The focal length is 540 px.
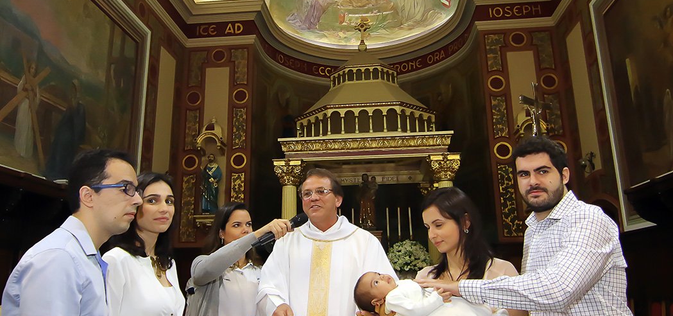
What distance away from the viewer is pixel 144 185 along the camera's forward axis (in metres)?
2.65

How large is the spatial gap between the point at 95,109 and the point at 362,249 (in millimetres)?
6679

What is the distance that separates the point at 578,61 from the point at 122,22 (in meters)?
8.23

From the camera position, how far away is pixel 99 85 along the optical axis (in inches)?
335

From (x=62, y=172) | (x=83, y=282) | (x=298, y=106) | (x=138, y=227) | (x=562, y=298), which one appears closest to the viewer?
(x=83, y=282)

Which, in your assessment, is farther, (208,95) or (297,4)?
(297,4)

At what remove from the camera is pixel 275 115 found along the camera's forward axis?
1296cm

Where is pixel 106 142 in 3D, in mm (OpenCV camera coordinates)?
(-3723, -255, 8592)

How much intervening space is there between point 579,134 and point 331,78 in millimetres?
5777

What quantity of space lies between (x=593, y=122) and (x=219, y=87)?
24.2 feet

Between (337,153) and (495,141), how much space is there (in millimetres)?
3228

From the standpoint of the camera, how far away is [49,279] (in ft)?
5.31

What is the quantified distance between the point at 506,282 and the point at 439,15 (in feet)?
42.1

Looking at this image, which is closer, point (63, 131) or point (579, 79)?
point (63, 131)

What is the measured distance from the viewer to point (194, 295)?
3383 millimetres

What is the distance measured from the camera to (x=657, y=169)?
7.42 meters

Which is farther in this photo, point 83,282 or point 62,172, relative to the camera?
point 62,172

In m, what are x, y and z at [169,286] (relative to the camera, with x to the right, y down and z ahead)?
(-0.83, 0.64, 2.65)

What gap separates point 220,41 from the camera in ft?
38.9

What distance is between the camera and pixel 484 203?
11.7 meters

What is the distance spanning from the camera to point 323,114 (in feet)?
37.5

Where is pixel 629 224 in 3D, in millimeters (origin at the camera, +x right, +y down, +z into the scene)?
(4279, 970, 8060)

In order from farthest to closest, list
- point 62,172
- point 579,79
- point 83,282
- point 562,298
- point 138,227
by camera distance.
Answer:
point 579,79
point 62,172
point 138,227
point 562,298
point 83,282
